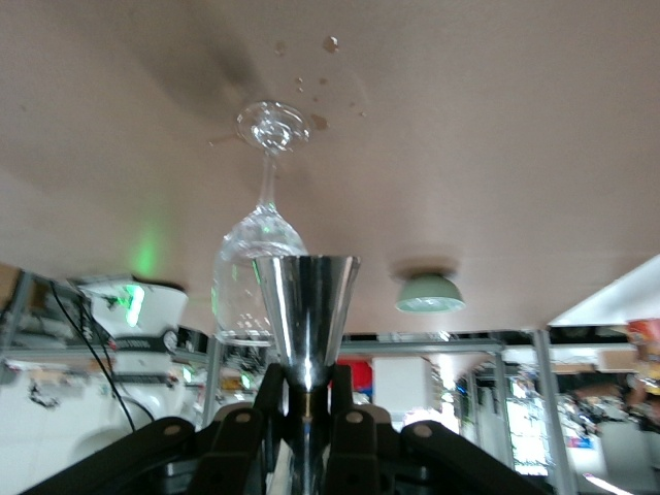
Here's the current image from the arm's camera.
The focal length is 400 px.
How far does pixel (250, 177) lie from the point of view of this shot?
1) 10.6 in
2) 6.2 in
3) 18.1 in
4) 30.9 in
-> 3
Checking: how far is pixel (358, 446) from my camera right now?
1) 4.0 in
2) 2.9 in
-> 1
how far away is the jigger @ (306, 298) from the camera in this shot
1) 10.5 in
2) 5.3 in
3) 41.0 in
4) 20.8 in
-> 2
Need to know the nearer one: pixel (261, 471) or pixel (340, 259).
1) pixel (261, 471)
2) pixel (340, 259)
-> 1
Identify whichever of pixel (360, 39) and pixel (125, 294) lies farther from the camera.
1) pixel (360, 39)
2) pixel (125, 294)
-> 2
How far does pixel (143, 410) lie from the point of view of this shot?
1) 8.2 in
2) 31.2 in
3) 16.0 in
-> 2
Between pixel (360, 39) and the jigger @ (306, 298), what's the distance?
1) 5.9 in
2) 8.8 in
3) 13.0 in
-> 2
Measure how far pixel (340, 259) and pixel (358, 446) are from each other.
1) 2.3 in
2) 0.6 in
3) 1.2 in
-> 1
